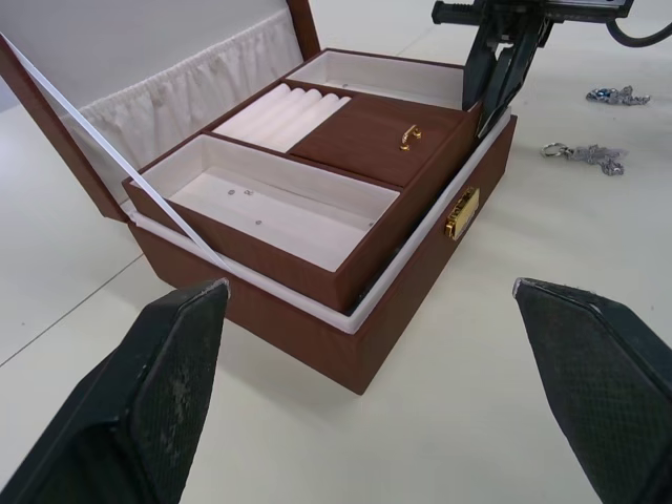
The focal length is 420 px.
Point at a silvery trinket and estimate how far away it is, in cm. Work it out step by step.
Position in the image: (612, 97)
Endpoints: (587, 96), (649, 96)
Apparent size = 649 − 587 = 62 px
True size ≈ 5.5 cm
Distance = focal length × true size / apparent size = 420 × 5.5 / 62 = 37.3 cm
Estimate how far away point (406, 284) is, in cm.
20.7
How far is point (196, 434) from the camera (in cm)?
7.8
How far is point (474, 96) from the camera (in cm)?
26.3
